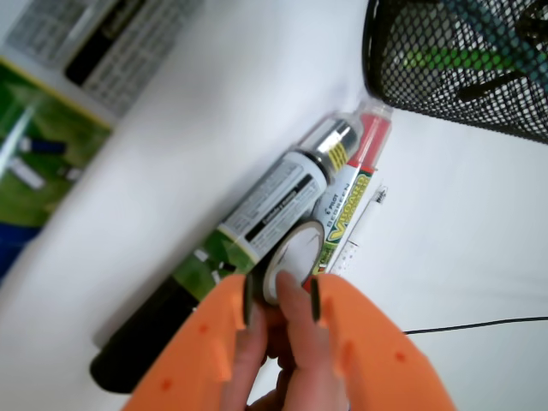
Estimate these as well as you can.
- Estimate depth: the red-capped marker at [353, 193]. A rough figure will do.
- Approx. 6 in
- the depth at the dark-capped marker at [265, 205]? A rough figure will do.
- Approx. 4 in
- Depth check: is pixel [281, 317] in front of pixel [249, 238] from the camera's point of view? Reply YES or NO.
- NO
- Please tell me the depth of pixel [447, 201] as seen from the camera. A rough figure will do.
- Approx. 21 in
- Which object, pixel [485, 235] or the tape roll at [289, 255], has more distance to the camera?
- Pixel [485, 235]
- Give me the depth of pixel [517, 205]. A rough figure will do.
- Approx. 19 in
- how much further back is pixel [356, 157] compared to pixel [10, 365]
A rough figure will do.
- Approx. 3 in
